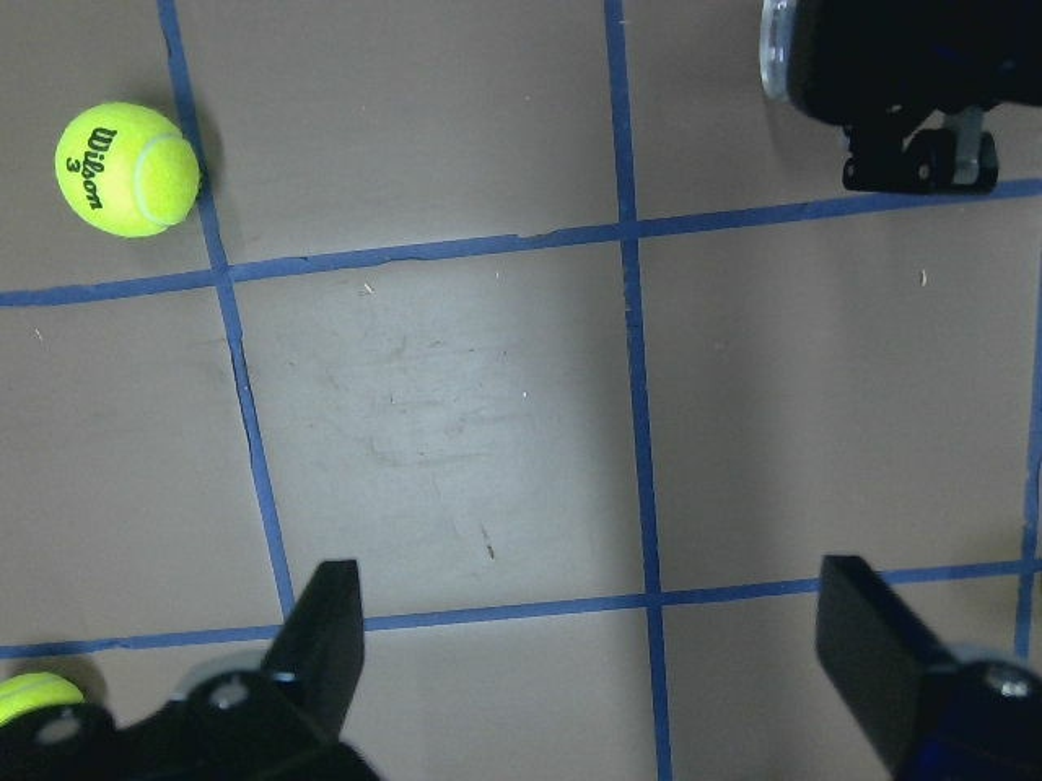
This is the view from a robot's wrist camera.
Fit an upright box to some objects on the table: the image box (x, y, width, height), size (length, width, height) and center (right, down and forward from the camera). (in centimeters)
- yellow tennis ball: [55, 103, 145, 135]; [6.4, 5.5, 6.4]; [-19.9, -11.6, 40.5] cm

